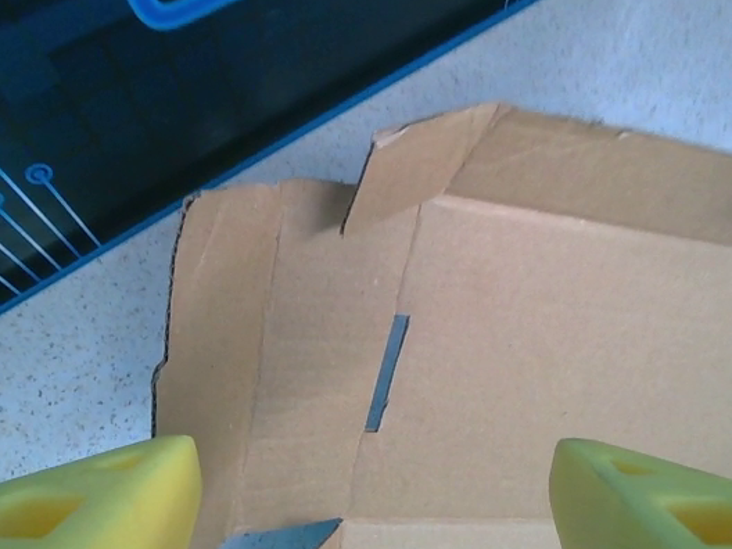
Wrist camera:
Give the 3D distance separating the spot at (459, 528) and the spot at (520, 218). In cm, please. Around 16.3 cm.
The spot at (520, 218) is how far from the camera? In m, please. Maybe 0.215 m.
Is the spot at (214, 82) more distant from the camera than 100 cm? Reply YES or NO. NO.
